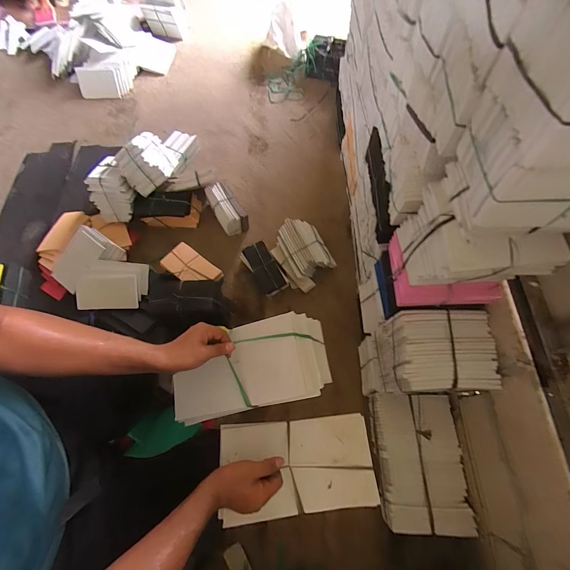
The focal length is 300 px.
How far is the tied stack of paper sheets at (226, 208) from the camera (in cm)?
165.9
